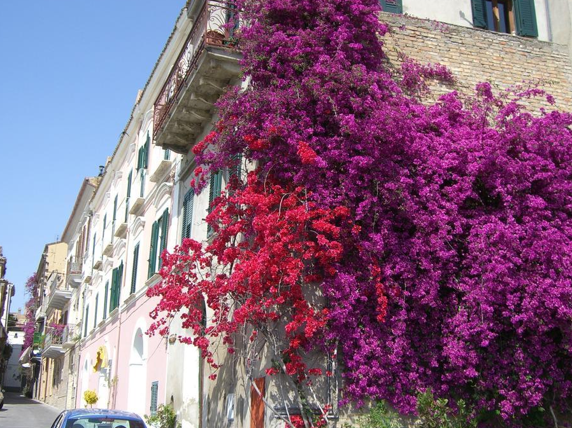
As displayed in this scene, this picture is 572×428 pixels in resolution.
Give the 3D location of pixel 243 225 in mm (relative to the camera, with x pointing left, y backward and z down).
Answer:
(719, -10951, 195)

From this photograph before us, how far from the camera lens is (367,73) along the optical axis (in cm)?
1158

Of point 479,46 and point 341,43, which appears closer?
point 341,43

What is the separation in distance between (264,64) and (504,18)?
22.1ft

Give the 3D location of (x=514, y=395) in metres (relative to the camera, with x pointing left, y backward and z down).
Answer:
(-3.64, -10.31, 2.90)

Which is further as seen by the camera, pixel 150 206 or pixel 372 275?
pixel 150 206

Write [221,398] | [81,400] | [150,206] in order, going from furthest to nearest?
[81,400] → [150,206] → [221,398]

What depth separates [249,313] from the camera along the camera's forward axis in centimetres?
1007

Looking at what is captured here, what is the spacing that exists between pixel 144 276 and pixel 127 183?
663 centimetres

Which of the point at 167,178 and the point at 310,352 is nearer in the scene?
the point at 310,352

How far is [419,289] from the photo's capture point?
10648mm

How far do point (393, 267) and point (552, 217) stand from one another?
2.98 m

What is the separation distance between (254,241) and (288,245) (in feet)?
2.75

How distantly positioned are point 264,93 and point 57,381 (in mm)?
35595

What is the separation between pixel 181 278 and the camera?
452 inches

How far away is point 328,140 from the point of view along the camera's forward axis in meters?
11.0

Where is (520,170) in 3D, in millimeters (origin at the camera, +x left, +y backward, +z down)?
(-4020, -11165, -743)

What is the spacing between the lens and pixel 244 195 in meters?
10.8

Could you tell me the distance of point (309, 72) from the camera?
11.3m

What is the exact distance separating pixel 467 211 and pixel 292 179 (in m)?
3.10

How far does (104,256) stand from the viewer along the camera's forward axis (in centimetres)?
2763

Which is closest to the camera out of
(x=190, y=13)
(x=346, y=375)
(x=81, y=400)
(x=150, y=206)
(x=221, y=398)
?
(x=346, y=375)

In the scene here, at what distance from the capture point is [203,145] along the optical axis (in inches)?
479
